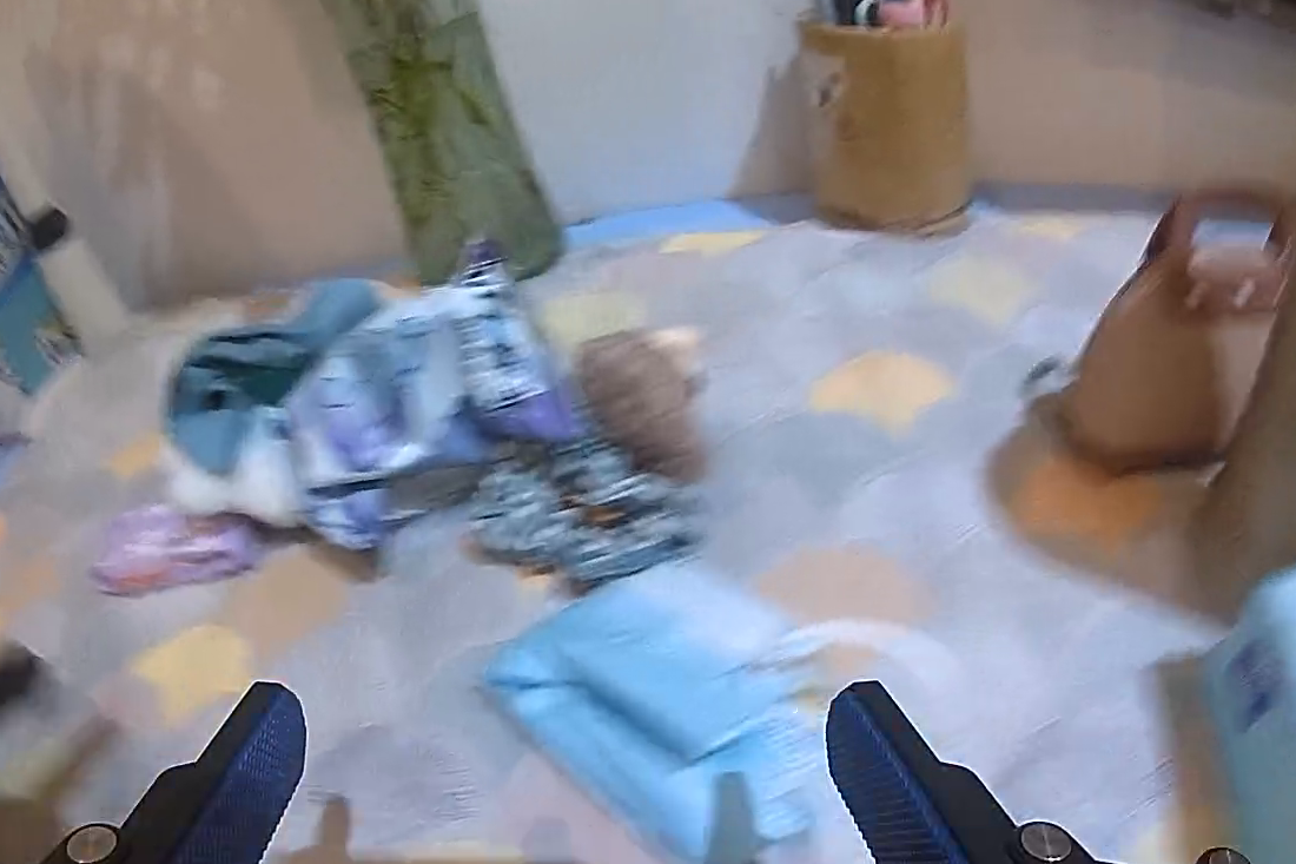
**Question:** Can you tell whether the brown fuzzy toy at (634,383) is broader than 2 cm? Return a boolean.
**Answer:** True

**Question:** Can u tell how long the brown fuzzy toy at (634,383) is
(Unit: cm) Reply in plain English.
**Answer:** End to end, the brown fuzzy toy at (634,383) spans about 4.6 cm.

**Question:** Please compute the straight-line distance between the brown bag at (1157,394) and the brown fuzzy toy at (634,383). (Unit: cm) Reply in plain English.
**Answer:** The direct distance between the brown bag at (1157,394) and the brown fuzzy toy at (634,383) works out to 18.4 cm.

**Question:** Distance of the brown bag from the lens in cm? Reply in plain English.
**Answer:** The brown bag appears at a camera distance of 18.3 cm.

